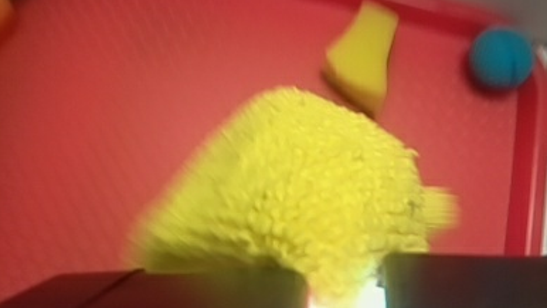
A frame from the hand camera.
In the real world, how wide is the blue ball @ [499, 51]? Approx. 3.8cm.
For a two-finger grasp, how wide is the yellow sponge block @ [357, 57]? Approx. 3.8cm.
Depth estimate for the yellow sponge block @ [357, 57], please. Approx. 29.2cm.
